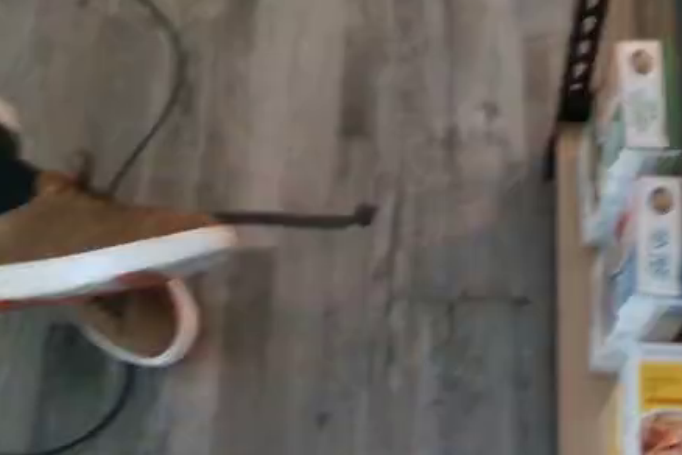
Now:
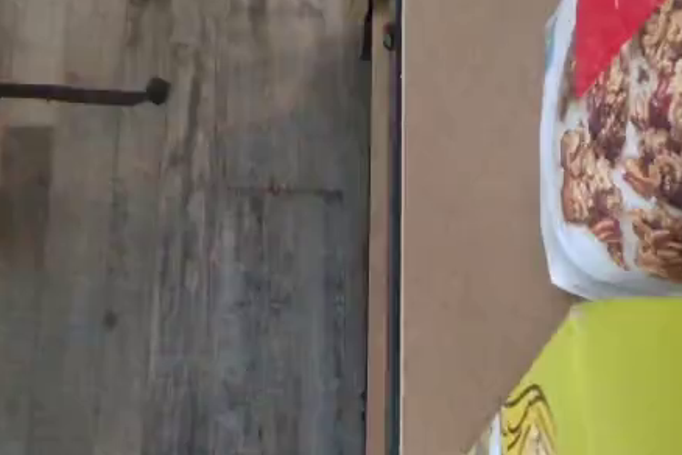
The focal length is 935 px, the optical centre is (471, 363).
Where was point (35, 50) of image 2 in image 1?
[259, 183]
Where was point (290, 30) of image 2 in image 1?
[479, 157]
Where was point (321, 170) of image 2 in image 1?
[508, 281]
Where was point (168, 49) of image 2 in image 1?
[373, 178]
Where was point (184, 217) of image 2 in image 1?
[386, 325]
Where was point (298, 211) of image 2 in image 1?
[487, 318]
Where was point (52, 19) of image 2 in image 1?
[273, 156]
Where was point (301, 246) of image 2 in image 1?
[491, 350]
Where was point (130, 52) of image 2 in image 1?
[339, 182]
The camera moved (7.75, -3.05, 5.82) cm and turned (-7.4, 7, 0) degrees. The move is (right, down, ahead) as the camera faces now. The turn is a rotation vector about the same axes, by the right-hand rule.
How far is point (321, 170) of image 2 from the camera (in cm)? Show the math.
In image 1: (508, 281)
Lens distortion: small
Without the rotation = (508, 281) rotated by (7.4, -7, 0) degrees = (393, 157)
Shift in x = 393 - 321 = 72 px
Pixels from centre = 393 - 471 = -78 px
Depth = (focal length * move right - pixels from centre * move ahead) / shift = (935 * 7.75 - (-78) * 5.82) / 72 = (7246.25 - (-453.96)) / 72 = 7700.21 / 72 = 106.9 cm
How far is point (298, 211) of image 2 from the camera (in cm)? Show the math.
In image 1: (487, 318)
Lens distortion: small
Without the rotation = (487, 318) rotated by (7.4, -7, 0) degrees = (372, 195)
Shift in x = 372 - 298 = 74 px
Pixels from centre = 372 - 471 = -99 px
Depth = (focal length * move right - pixels from centre * move ahead) / shift = (935 * 7.75 - (-99) * 5.82) / 74 = (7246.25 - (-576.18)) / 74 = 7822.43 / 74 = 105.7 cm
